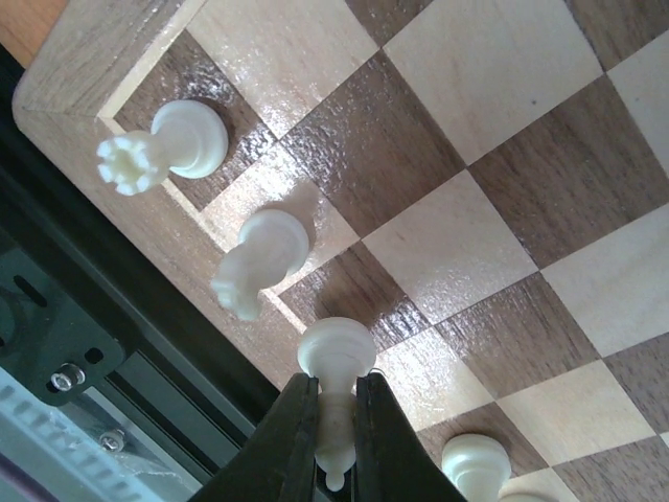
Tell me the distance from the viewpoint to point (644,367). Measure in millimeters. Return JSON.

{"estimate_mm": 101}

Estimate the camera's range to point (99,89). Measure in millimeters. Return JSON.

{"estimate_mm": 98}

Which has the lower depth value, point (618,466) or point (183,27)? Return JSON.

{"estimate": "point (183,27)"}

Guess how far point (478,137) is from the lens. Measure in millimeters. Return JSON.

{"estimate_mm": 86}

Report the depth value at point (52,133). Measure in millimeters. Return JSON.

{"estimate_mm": 105}

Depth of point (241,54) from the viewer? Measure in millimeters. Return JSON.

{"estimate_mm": 88}

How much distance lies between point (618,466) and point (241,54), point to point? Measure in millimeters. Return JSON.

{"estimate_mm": 149}

